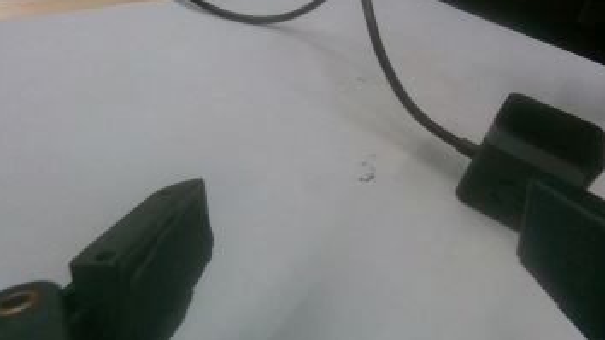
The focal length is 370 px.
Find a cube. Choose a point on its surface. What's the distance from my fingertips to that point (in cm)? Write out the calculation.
Where the fingertips would meet: pixel (359, 197), depth ~ 11.4 cm
Cube: pixel (539, 151), depth ~ 19.5 cm
Forward = object depth - fingertip depth = 19.5 - 11.4 = 8.1 cm
Right of the fingertips ~ 10.2 cm
Down from the fingertips ~ -1.9 cm
Straight-line distance = sqrt(forward**2 + right**2 + down**2) = sqrt(8.1**2 + 10.2**2 + (-1.9)**2) = 13.2 cm
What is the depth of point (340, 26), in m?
0.419
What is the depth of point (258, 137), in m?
0.250
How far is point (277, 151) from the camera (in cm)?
24.3
